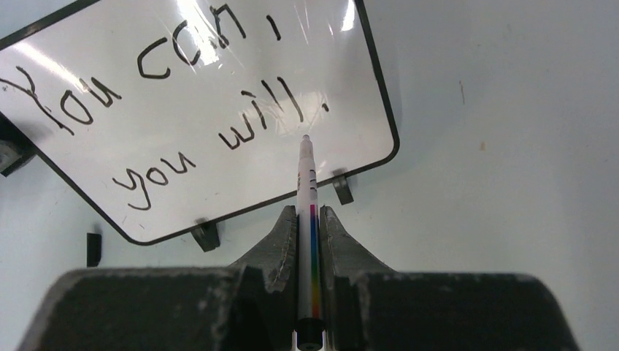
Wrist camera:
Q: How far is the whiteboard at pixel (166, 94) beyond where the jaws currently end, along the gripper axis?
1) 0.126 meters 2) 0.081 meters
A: 1)
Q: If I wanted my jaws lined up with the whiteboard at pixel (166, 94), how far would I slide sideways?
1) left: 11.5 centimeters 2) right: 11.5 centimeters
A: 1)
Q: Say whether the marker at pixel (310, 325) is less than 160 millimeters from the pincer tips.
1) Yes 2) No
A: 1)
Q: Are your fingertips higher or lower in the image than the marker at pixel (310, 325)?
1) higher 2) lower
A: 1)
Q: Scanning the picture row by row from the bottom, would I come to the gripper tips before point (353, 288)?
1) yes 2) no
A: 2)
